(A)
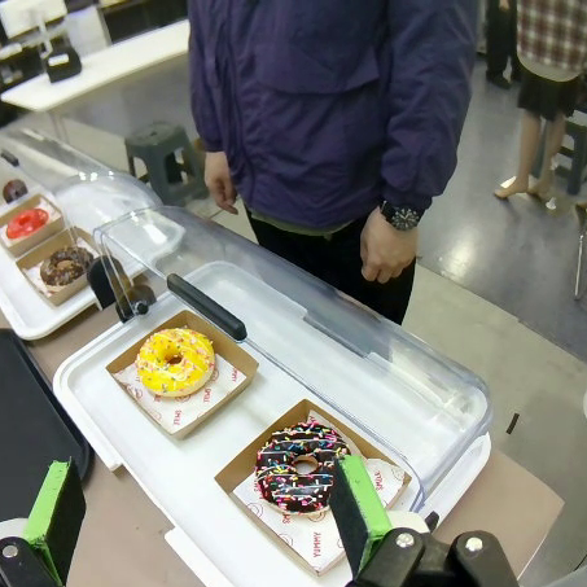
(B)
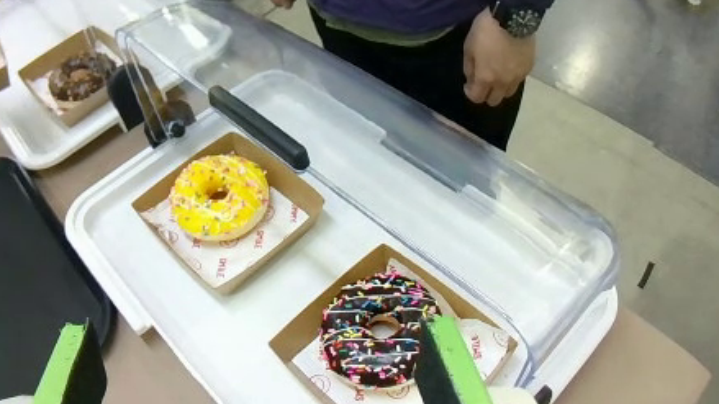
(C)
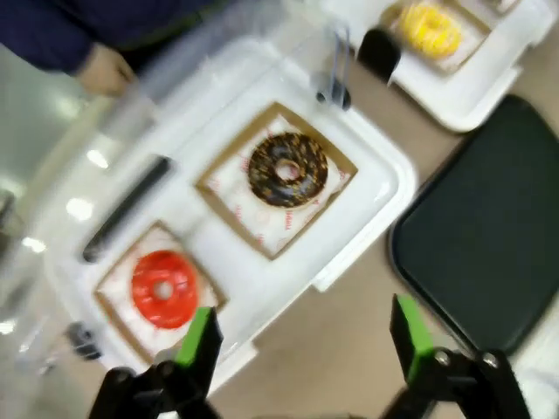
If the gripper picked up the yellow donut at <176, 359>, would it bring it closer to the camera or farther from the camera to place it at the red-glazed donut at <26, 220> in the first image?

farther

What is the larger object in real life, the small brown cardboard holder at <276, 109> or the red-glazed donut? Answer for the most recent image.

the small brown cardboard holder

